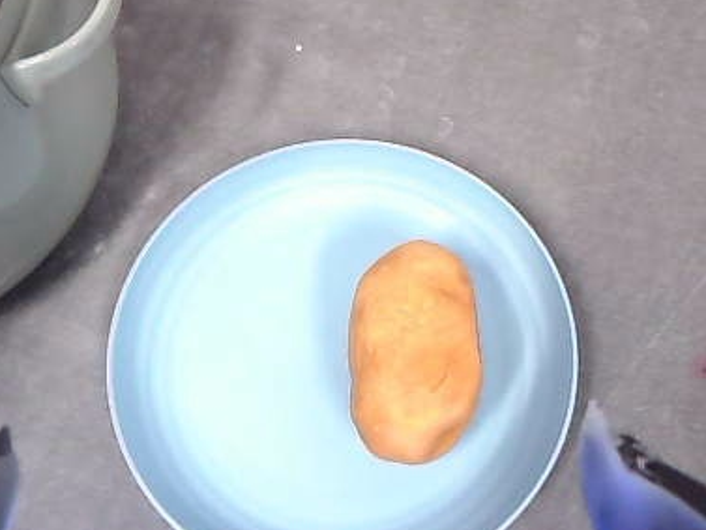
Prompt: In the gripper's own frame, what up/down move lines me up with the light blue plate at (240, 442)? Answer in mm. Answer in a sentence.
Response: The up/down move of the end effector in its own frame that lines it up with the light blue plate at (240, 442) is 126 mm down.

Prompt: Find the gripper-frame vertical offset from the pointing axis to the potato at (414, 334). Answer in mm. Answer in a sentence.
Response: The up/down move of the end effector in its own frame that lines it up with the potato at (414, 334) is 62 mm down.

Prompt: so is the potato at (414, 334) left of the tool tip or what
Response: no

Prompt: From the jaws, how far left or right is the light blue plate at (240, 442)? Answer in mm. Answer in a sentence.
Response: Centering the tool tip on the light blue plate at (240, 442) calls for a sideways translation of 27 mm to the left.

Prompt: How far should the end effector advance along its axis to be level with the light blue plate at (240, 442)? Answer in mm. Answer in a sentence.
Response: The axial distance from the jaws to the light blue plate at (240, 442) is 206 mm.

